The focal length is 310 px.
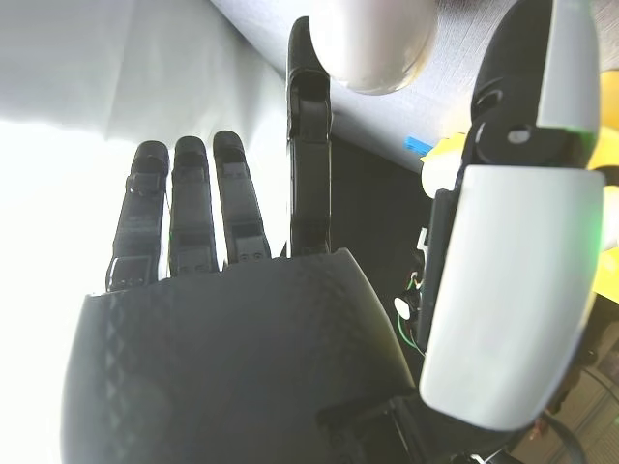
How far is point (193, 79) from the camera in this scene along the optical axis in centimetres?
27.6

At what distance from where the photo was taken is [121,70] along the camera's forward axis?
217mm

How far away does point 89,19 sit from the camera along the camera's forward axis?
18.5 centimetres

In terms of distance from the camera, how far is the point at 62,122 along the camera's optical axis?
20.0cm

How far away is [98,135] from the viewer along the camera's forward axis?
0.23 meters

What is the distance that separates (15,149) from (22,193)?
3.2 cm

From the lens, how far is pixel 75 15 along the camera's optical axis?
177mm

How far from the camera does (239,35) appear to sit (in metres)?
0.30

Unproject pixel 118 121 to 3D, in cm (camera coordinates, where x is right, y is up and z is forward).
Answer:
(-15.1, 10.0, 23.4)

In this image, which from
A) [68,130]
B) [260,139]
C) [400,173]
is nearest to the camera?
[68,130]

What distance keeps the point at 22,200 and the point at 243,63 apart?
0.783ft

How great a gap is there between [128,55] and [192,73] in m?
0.07

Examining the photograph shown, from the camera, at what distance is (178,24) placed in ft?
0.78

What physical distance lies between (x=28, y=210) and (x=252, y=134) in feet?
0.82

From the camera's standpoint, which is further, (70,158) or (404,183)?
(404,183)

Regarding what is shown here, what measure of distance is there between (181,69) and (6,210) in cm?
17.3

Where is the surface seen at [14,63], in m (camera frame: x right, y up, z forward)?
(-0.172, 0.108, 0.164)

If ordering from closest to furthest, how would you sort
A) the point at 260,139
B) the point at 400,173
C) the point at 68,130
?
the point at 68,130 < the point at 260,139 < the point at 400,173

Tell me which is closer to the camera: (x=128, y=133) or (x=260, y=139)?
(x=128, y=133)

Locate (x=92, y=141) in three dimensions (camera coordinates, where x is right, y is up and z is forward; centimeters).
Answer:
(-16.5, 8.1, 22.4)

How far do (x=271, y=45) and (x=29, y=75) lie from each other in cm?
19.5

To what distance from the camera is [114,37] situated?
0.20 meters
